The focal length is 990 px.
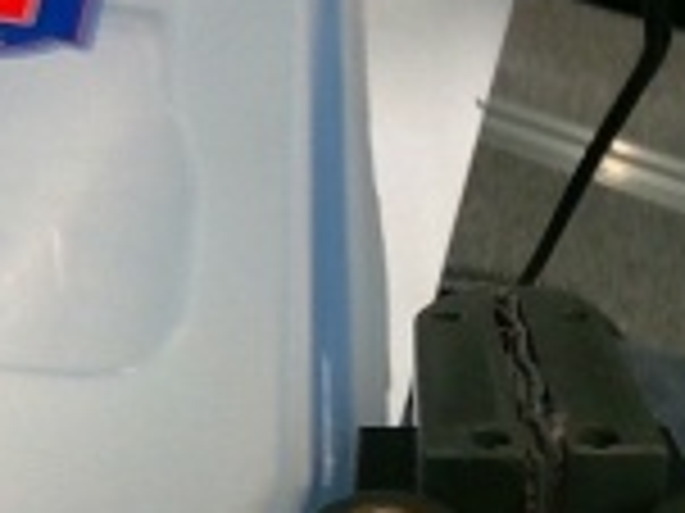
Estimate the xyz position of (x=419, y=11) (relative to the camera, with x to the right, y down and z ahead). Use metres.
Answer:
(0.023, -0.071, 0.292)

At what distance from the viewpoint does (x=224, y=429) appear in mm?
158

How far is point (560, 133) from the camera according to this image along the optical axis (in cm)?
118.7

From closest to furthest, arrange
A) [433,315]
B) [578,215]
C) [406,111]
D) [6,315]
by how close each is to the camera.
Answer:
1. [433,315]
2. [6,315]
3. [406,111]
4. [578,215]

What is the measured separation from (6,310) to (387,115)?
0.120 meters

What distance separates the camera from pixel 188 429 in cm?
15.6

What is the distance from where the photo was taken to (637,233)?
1.128 m

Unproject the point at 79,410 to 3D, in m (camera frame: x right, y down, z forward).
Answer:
(-0.041, 0.025, 0.157)

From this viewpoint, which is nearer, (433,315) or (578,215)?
(433,315)

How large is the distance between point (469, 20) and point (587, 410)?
0.736 ft

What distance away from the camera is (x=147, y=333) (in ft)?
0.554

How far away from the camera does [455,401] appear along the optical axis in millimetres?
87

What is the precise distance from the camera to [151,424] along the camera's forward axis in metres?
0.156

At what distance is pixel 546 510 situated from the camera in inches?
3.09

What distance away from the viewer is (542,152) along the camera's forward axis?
1167 millimetres

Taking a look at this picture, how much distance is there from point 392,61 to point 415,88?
0.50 inches

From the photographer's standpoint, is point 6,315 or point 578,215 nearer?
point 6,315

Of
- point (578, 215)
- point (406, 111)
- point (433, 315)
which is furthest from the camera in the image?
point (578, 215)

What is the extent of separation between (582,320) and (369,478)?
32 mm

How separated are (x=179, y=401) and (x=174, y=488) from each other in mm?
19

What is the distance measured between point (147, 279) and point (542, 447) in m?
0.109

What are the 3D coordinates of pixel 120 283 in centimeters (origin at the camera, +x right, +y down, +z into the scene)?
(-3.8, 0.5, 17.4)
